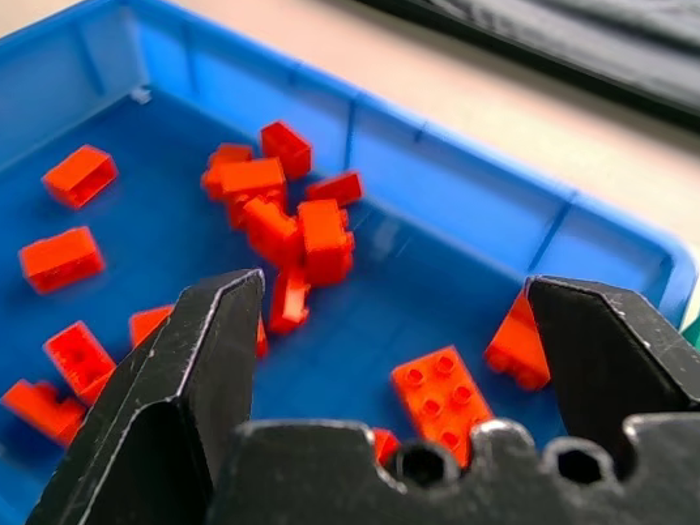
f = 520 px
sensor-to-pixel (429, 301) distance (cm): 25.4
pixel (97, 257) distance from lens (cm): 24.6
distance from camera to pixel (601, 82) (cm): 36.4
